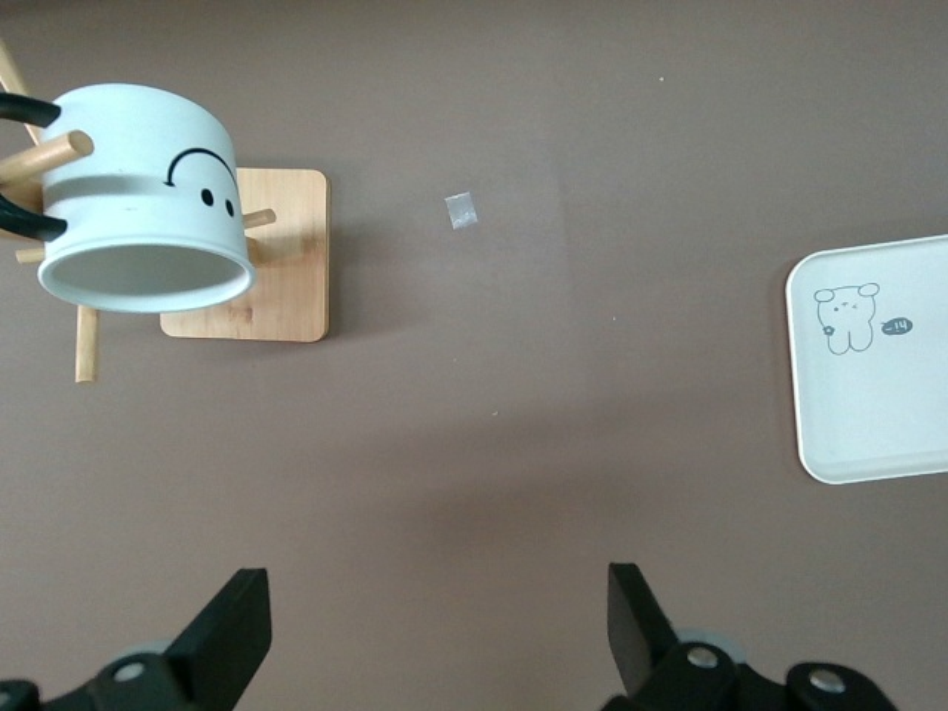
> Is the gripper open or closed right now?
The gripper is open.
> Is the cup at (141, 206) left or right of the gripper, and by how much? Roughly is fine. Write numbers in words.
fourteen centimetres to the left
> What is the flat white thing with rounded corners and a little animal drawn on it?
It looks like a shallow white tray.
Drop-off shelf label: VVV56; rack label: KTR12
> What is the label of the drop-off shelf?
VVV56
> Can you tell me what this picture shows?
A white mug with a simple face hangs on a wooden rack at the left, a white tray with a cartoon animal drawing lies at the right, and two black gripper fingers reach in from the bottom over a plain brownish surface.
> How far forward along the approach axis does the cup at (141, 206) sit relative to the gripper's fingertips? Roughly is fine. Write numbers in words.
ten centimetres
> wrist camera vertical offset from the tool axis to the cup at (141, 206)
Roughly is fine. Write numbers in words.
twelve centimetres up
